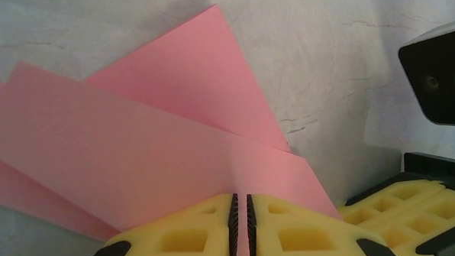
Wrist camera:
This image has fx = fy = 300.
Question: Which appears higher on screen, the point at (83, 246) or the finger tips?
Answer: In the picture, the finger tips appear higher than the point at (83, 246).

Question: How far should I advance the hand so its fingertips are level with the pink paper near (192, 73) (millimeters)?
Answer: About 12 millimeters along the axis.

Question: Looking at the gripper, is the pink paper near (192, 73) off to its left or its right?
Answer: Looks like left.

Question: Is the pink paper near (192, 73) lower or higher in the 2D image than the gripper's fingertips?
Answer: In the 2D image, the pink paper near (192, 73) appears higher than the gripper's fingertips.

